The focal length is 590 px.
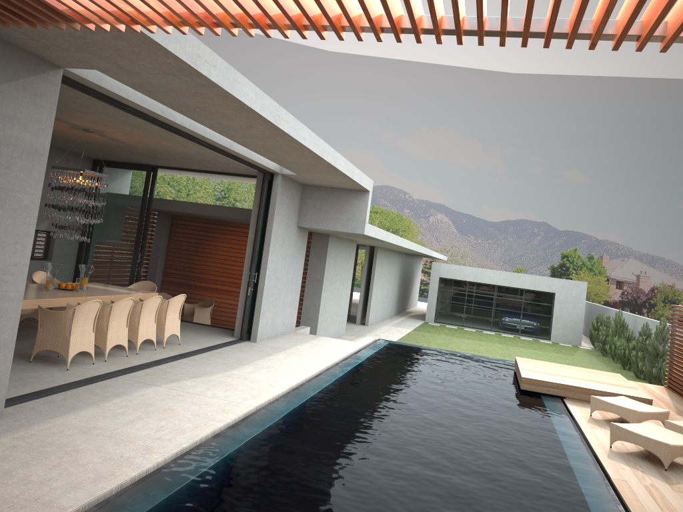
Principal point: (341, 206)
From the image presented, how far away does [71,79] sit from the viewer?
19.6ft

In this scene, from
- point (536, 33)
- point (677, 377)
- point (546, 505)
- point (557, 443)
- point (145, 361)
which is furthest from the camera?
point (677, 377)

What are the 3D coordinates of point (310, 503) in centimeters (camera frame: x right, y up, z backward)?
(-23, -222, -441)

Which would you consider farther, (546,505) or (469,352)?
(469,352)

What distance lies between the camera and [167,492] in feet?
14.0

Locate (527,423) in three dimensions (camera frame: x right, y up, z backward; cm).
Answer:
(245, -285, -777)

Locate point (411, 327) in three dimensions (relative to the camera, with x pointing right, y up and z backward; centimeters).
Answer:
(285, -488, -2386)

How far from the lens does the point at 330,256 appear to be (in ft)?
51.5

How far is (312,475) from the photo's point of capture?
498 centimetres

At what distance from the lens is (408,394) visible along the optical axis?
28.0 feet

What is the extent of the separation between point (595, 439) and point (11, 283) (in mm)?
6841

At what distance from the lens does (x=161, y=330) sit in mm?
9390

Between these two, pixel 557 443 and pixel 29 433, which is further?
pixel 557 443

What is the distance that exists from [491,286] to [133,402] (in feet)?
73.9

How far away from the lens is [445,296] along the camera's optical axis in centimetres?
2736

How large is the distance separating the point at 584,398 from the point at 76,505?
8.14 m

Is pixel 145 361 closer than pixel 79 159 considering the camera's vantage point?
Yes

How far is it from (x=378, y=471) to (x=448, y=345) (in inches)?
587

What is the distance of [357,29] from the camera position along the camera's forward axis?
3.20 metres

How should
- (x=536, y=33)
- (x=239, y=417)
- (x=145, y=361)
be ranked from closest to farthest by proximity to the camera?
1. (x=536, y=33)
2. (x=239, y=417)
3. (x=145, y=361)

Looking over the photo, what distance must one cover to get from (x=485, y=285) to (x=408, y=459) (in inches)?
871

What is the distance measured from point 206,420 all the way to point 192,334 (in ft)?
16.9

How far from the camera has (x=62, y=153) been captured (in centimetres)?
1243
